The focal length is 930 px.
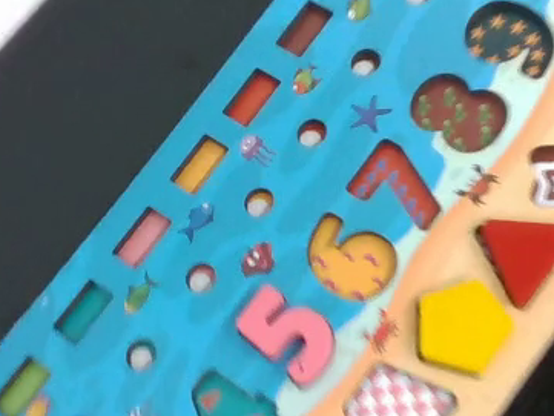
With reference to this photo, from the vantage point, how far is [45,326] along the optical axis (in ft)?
1.239

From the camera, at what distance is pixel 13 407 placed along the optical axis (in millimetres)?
366

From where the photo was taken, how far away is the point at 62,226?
15.72 inches

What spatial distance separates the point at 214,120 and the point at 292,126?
0.114 ft

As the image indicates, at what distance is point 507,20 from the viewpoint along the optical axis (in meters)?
0.391

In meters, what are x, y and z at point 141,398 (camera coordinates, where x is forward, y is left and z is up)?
(0.356, 0.052, -0.073)

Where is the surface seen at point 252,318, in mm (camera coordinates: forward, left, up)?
(352, 9, -42)

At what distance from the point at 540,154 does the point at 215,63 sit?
0.148m

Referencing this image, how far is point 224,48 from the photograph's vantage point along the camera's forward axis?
42.2cm

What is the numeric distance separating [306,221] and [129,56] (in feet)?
0.404

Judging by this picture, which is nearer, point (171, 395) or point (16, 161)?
point (171, 395)

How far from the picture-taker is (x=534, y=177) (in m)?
0.356

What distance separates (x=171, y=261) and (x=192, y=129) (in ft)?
0.200

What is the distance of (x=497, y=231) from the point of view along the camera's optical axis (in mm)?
346

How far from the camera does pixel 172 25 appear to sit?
43.4 centimetres

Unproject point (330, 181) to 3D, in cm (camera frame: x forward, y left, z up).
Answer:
(37.5, -2.2, 1.1)

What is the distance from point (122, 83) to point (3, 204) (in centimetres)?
7.4

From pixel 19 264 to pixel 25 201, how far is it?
2.9 centimetres

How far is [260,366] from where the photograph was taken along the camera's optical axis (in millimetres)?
350

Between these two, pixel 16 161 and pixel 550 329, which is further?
pixel 16 161
